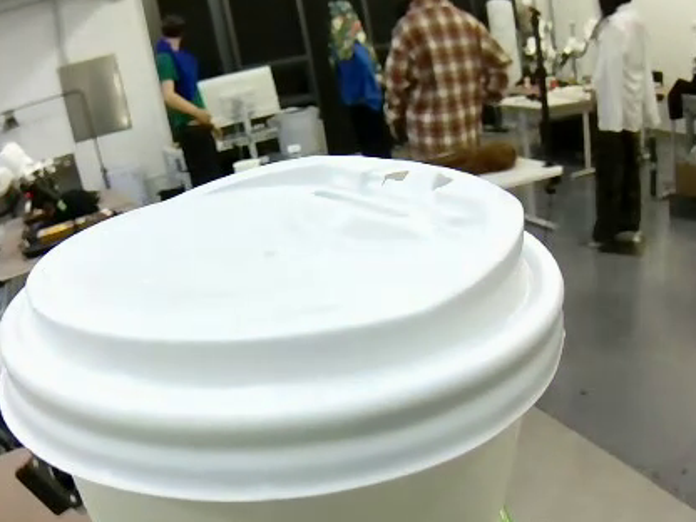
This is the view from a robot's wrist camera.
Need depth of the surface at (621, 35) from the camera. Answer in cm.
about 319.3 cm
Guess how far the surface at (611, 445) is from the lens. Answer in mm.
about 2010 mm
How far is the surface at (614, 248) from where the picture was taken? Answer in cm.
about 368.1 cm
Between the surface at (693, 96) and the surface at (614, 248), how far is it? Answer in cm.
about 136.5 cm
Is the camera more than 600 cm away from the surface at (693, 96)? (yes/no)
no
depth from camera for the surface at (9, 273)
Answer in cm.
about 185.7 cm
